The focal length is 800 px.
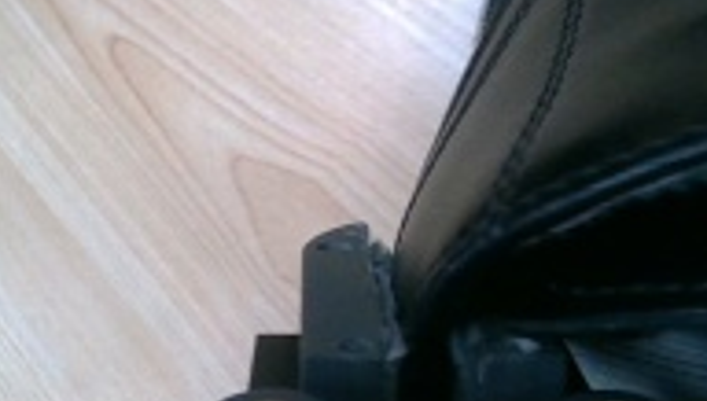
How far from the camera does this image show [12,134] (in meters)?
0.237

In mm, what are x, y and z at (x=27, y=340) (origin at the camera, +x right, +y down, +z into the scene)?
(-90, 39, 217)

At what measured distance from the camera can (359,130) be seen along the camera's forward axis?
0.635 ft

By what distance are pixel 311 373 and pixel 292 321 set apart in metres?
0.110

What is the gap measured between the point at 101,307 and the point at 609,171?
163 millimetres

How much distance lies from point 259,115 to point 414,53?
0.042 metres

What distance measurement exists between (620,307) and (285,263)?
0.396ft

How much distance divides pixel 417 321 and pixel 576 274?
1.7 centimetres

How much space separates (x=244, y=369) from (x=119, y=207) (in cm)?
6.0

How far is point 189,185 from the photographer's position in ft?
0.684

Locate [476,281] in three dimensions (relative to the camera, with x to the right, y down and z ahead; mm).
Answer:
(13, 9, 84)

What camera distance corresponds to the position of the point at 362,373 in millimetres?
78

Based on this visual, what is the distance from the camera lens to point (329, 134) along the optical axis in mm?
196

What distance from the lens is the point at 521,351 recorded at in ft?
0.253

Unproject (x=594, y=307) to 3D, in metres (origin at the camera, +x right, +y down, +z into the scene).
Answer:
(0.024, 0.011, 0.081)

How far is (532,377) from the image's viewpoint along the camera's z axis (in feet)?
0.252

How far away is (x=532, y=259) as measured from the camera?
83 millimetres

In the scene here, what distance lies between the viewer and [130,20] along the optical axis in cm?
23.0
